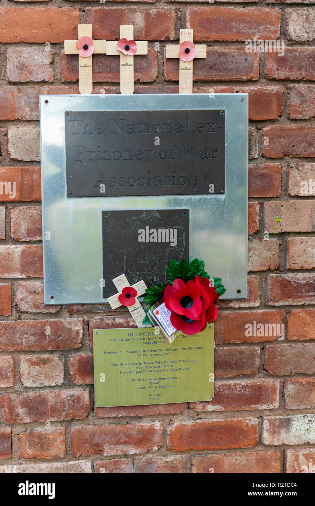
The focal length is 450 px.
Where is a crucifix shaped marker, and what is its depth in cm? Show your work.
Pixel: (85, 55)
Edges: (84, 24), (86, 94)
Size in pixels = √((86 − 84)² + (94 − 24)²) = 70 px
Physical size ≈ 15.7 cm
Distance from the camera = focal length × physical size ÷ size in pixels = 450 × 15.7 ÷ 70 = 100.9 cm
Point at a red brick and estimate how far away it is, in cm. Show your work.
Pixel: (219, 66)
Edges: (165, 69), (258, 63)
Size in pixels = √((258 − 165)² + (69 − 63)²) = 93 px
Physical size ≈ 21.5 cm
Distance from the camera = focal length × physical size ÷ size in pixels = 450 × 21.5 ÷ 93 = 104.0 cm
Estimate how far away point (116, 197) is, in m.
1.037
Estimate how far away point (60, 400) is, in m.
1.062
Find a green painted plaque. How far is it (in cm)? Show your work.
Pixel: (151, 367)
Edges: (94, 368), (213, 367)
Size in pixels = √((213 − 94)² + (368 − 367)²) = 119 px
Physical size ≈ 28.3 cm
Distance from the camera = focal length × physical size ÷ size in pixels = 450 × 28.3 ÷ 119 = 107.0 cm
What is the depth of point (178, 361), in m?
1.073
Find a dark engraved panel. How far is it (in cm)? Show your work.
Pixel: (144, 152)
Edges: (67, 155), (223, 150)
Size in pixels = √((223 − 67)² + (155 − 150)²) = 156 px
Physical size ≈ 35.8 cm
Distance from the camera = focal length × physical size ÷ size in pixels = 450 × 35.8 ÷ 156 = 103.3 cm
